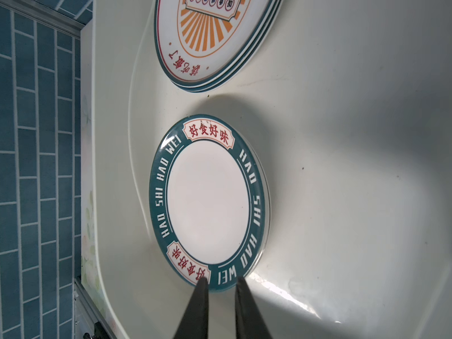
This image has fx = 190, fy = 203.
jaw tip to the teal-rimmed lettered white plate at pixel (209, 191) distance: 13 cm.
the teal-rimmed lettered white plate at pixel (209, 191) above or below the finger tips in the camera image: Above.
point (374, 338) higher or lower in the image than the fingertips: Lower.
